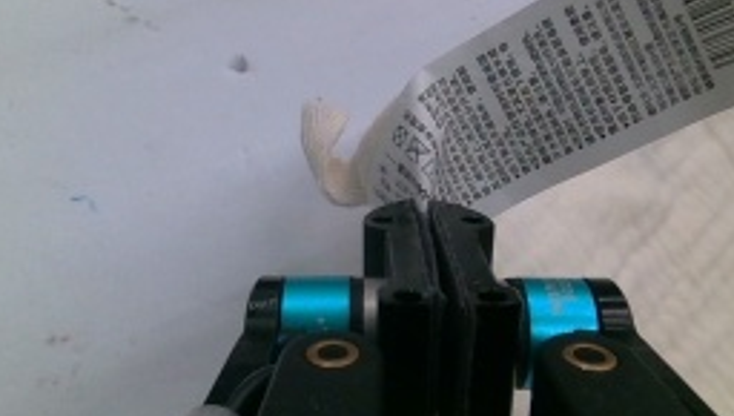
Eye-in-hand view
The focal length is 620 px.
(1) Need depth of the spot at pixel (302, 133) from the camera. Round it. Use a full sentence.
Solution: The camera is separated from the spot at pixel (302, 133) by 17 centimeters.
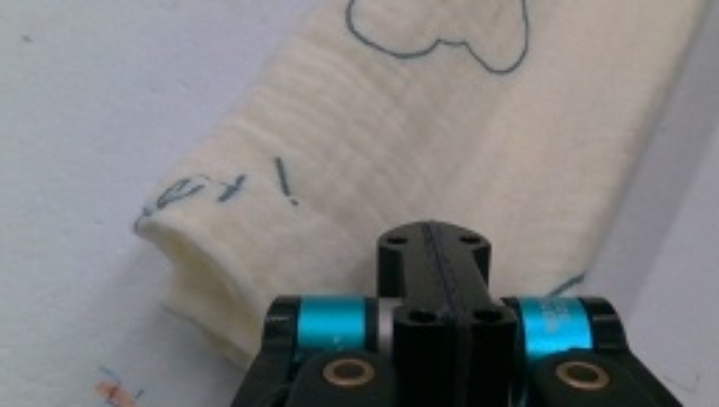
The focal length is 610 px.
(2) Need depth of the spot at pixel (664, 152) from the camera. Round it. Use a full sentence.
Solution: The camera is separated from the spot at pixel (664, 152) by 14 centimeters.
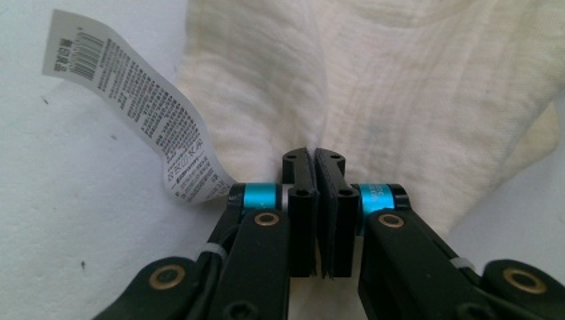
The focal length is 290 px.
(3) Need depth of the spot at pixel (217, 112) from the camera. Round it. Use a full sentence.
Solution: The camera is separated from the spot at pixel (217, 112) by 10 centimeters.
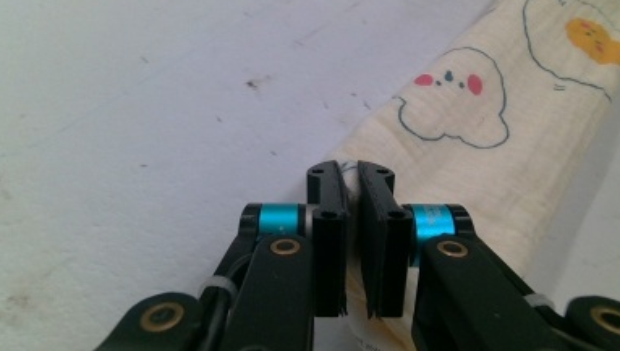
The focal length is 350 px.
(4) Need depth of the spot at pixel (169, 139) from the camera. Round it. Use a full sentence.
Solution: The camera is separated from the spot at pixel (169, 139) by 15 centimeters.
